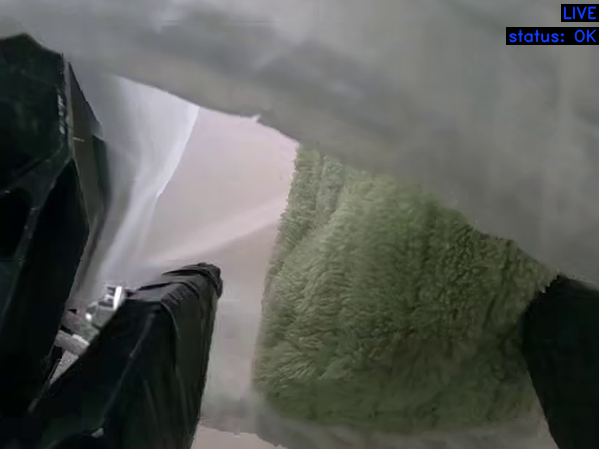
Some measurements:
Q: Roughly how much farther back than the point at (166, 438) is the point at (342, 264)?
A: 2.0 centimetres farther.
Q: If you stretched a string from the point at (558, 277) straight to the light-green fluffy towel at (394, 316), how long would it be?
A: My estimate is 2.8 centimetres.
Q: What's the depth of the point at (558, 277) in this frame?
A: Somewhere near 7.9 centimetres.
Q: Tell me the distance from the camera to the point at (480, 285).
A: I'd estimate 7.9 centimetres.
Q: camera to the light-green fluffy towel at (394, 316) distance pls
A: About 8.3 centimetres from the camera.
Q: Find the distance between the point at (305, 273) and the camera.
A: It's 9.3 centimetres away.
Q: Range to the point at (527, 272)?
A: It's roughly 7.8 centimetres from the lens.
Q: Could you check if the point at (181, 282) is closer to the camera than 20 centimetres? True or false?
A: true
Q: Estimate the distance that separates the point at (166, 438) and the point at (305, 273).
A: I'd say 3.8 centimetres.
